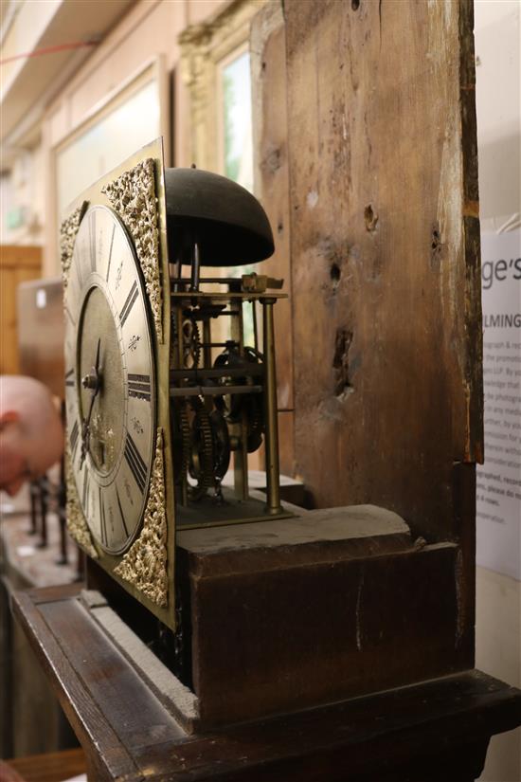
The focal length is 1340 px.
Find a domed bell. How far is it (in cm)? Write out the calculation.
Pixel: (214, 220)
Opposite edges: (165, 186), (268, 257)
Size in the image = sqrt((268 - 165)**2 + (257 - 186)**2) = 125 px
Real size ~ 8.5 cm
Depth = focal length * real size / size in the image = 1340 * 8.5 / 125 = 91.1 cm
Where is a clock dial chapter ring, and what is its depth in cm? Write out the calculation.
Pixel: (108, 381)
Opposite edges: (99, 205), (116, 552)
Size in the image = sqrt((116 - 99)**2 + (552 - 205)**2) = 347 px
Real size ~ 23.8 cm
Depth = focal length * real size / size in the image = 1340 * 23.8 / 347 = 91.9 cm
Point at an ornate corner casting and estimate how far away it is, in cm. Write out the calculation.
Pixel: (141, 227)
Opposite edges: (130, 169), (162, 341)
Size in the image = sqrt((162 - 130)**2 + (341 - 169)**2) = 175 px
Real size ~ 11.0 cm
Depth = focal length * real size / size in the image = 1340 * 11.0 / 175 = 84.2 cm
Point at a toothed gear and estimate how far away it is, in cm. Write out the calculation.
Pixel: (201, 451)
Opposite edges: (199, 499), (200, 400)
Size in the image = sqrt((200 - 199)**2 + (499 - 400)**2) = 99 px
Real size ~ 6.6 cm
Depth = focal length * real size / size in the image = 1340 * 6.6 / 99 = 89.3 cm
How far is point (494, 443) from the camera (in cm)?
98.3
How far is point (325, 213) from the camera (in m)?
1.02
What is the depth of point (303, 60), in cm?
104.4
